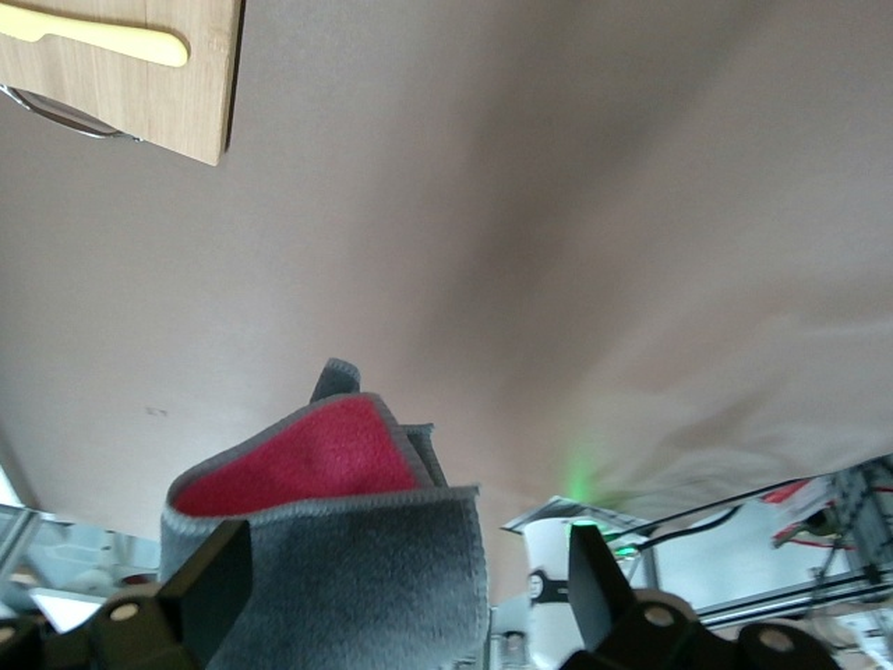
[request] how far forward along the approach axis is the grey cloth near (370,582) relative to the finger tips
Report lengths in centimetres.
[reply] 0.6
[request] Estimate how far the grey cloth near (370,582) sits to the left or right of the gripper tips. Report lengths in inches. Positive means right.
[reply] -0.6
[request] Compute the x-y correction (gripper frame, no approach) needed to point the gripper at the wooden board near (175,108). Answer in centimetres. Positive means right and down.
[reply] -19.6, -20.5
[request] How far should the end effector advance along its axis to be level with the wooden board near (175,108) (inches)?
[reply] 10.7
